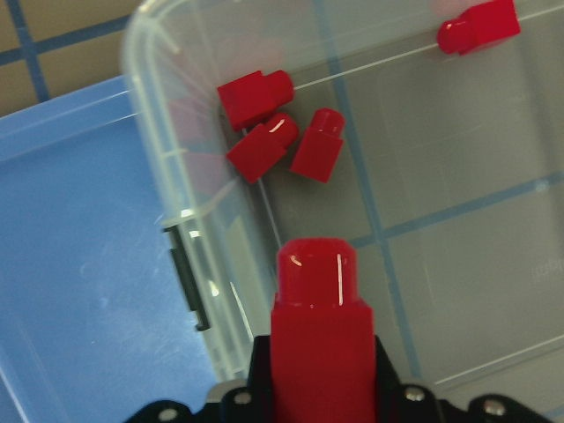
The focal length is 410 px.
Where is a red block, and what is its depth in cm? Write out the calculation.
Location: (322, 337)
Edge pixels: (271, 330), (373, 330)
Span in pixels = 373 - 271 = 102 px
Actual span ≈ 3.1 cm
Depth = focal length × actual span / span in pixels = 410 × 3.1 / 102 = 12.5 cm
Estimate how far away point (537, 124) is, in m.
0.370
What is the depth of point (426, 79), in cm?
35.5
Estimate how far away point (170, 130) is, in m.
0.185
